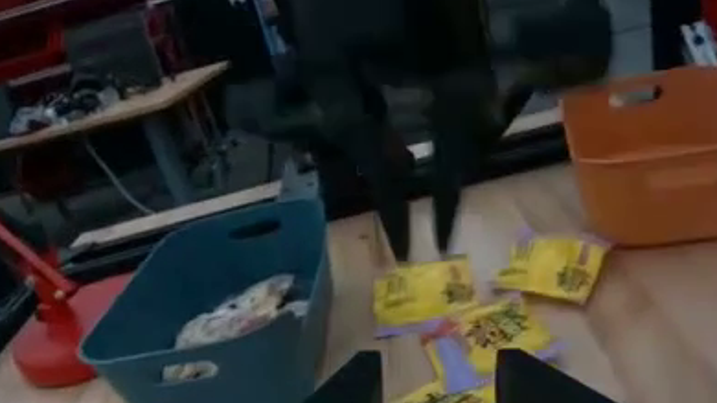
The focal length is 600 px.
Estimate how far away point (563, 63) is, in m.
0.247
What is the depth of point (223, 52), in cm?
335.1
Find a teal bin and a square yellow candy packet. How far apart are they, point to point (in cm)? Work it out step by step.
Teal bin: at (249, 243), depth ≈ 52.6 cm
Square yellow candy packet: at (466, 339), depth ≈ 40.4 cm
Gap in the image plane ≈ 18.7 cm
Depth gap = 52.6 − 40.4 = 12.2 cm
Total distance = √(gap in the image plane² + depth gap²) = √(18.7² + 12.2²) = 22.3 cm
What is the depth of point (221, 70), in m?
2.895
